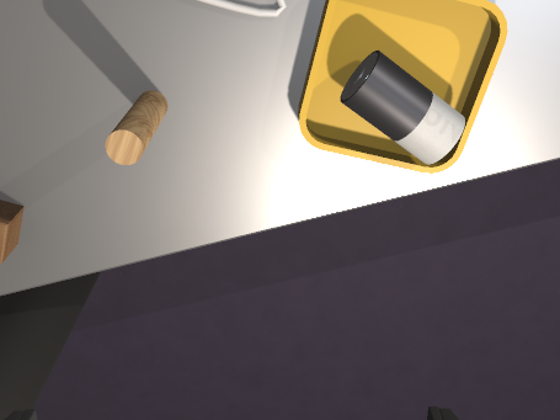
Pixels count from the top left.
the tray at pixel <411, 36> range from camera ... 12.9 in.
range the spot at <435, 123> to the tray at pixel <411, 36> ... 2.0 in.
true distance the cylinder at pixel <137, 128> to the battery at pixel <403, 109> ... 5.3 in.
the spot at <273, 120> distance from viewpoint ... 13.8 in.
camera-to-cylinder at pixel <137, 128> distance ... 11.1 in.
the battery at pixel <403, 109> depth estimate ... 12.3 in.
